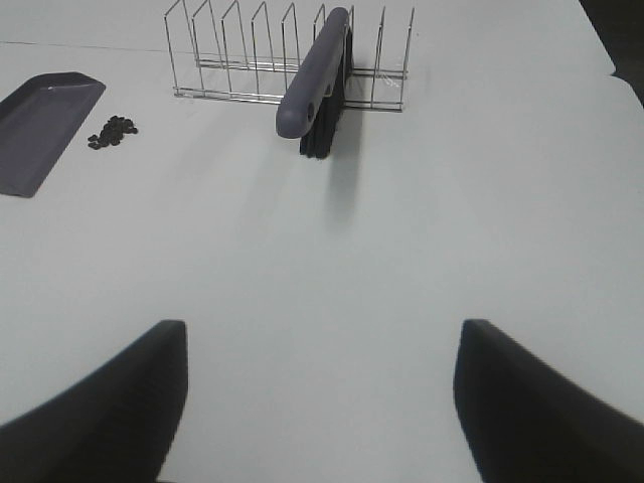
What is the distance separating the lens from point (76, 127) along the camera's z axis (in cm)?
61.2

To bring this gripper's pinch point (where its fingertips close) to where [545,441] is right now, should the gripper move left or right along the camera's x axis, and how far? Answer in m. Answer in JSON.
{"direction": "right", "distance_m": 0.035}

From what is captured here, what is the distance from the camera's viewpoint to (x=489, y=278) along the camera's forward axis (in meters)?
0.449

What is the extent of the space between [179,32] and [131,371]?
0.791m

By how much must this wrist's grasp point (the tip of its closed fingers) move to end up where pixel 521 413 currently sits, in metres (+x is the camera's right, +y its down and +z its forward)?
(0.034, 0.002, -0.032)

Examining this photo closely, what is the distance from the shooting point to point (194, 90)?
26.50 inches

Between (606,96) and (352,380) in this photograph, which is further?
(606,96)

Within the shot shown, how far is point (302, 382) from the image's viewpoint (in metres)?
0.383

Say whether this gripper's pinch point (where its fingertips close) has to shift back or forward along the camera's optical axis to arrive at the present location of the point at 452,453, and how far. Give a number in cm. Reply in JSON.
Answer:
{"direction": "forward", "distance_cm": 22.6}

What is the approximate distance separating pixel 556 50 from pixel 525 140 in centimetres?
23.6

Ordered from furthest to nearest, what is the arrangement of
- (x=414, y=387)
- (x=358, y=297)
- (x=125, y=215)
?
(x=125, y=215)
(x=358, y=297)
(x=414, y=387)

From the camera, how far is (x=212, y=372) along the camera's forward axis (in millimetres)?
389

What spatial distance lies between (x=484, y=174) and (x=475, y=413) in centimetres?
47.0

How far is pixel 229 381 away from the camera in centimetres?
38.4

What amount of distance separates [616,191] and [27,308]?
572 mm

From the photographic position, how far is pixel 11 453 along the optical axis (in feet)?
0.215

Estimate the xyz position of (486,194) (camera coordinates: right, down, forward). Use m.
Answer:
(0.170, -0.030, 0.524)

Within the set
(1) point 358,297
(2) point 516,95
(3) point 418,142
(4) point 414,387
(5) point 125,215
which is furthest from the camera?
(2) point 516,95

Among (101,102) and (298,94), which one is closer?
(298,94)

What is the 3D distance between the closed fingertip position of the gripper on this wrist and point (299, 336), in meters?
0.296

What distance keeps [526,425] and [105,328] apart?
15.66 inches

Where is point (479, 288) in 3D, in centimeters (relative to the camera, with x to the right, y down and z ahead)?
(13.7, 5.6, 44.1)

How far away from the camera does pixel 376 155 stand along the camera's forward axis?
0.573 meters

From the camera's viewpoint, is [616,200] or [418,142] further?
[418,142]

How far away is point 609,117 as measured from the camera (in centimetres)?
61.9

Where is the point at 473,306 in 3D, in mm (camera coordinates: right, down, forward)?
(128, 70, 428)

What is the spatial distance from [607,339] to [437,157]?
25.4cm
